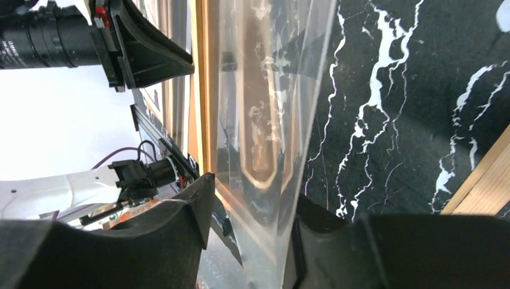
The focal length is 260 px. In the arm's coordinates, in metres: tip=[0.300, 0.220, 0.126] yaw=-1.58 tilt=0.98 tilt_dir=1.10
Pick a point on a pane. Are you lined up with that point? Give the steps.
Pane: pixel (273, 32)
Spot straight below the gripper: (354, 129)
Error right in the picture ≈ -0.095 m
Error up in the picture ≈ 0.065 m
Picture right, in the arm's axes = (cos(yaw), sin(yaw)) = (cos(-1.58), sin(-1.58)) = (-0.009, -1.000)
Picture up, in the arm's axes = (-sin(yaw), cos(yaw)) = (1.000, -0.009)
Move = error right · picture right + error up · picture up = -0.095 · (-0.009, -1.000) + 0.065 · (1.000, -0.009) = (0.066, 0.094) m
New position = tip + move = (0.300, 0.220) + (0.066, 0.094) = (0.366, 0.314) m
Length of the move = √(0.066² + 0.094²) = 0.115 m
Lined up (within 0.02 m)? 0.115 ≥ 0.02, so no
